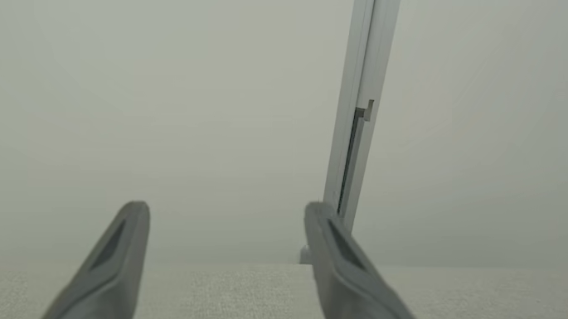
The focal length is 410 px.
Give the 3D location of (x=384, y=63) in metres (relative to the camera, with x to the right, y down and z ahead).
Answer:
(0.156, -0.151, 0.674)

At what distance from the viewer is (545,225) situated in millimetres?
819

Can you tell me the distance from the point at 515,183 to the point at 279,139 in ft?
1.458

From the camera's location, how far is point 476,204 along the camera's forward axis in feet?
2.564

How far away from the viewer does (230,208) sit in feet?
2.312

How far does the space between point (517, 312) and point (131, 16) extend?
23.49 inches

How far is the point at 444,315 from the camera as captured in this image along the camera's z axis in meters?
0.369

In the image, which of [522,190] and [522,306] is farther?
[522,190]

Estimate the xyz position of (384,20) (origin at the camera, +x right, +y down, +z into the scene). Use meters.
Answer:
(0.151, -0.211, 0.653)

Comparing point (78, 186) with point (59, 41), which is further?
point (78, 186)

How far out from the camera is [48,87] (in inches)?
23.49

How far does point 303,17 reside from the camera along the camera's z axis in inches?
24.76

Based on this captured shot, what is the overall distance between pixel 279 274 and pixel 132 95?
0.381 meters

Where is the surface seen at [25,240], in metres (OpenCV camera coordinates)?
(-0.458, 0.143, 0.665)

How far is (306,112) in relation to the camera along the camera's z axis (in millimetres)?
675

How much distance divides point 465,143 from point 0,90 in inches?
30.18

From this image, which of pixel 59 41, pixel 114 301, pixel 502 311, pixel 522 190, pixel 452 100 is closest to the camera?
pixel 114 301

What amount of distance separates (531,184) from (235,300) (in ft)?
2.144

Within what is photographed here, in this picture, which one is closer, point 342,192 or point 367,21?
point 367,21

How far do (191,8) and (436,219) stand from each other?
22.24 inches

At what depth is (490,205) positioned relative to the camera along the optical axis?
2.583 feet

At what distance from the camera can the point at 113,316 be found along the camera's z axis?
7.2 centimetres

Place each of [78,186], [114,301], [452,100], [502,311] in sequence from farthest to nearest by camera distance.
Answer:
[452,100] → [78,186] → [502,311] → [114,301]
